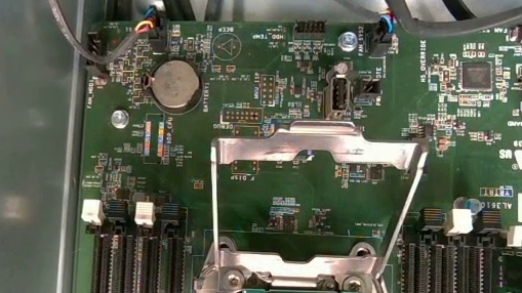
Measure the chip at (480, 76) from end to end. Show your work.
Physical size ≈ 1.1 cm
Edge pixels: (462, 76), (491, 76)
Size in the image = 491 - 462 = 29 px
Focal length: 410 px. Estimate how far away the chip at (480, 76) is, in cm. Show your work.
Distance = focal length × physical size / size in the image = 410 × 1.1 / 29 = 15.6 cm
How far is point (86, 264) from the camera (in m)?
0.17
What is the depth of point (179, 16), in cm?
18.4
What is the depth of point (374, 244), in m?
0.16
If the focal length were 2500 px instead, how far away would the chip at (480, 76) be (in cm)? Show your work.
Distance = focal length × physical size / size in the image = 2500 × 1.1 / 29 = 94.8 cm
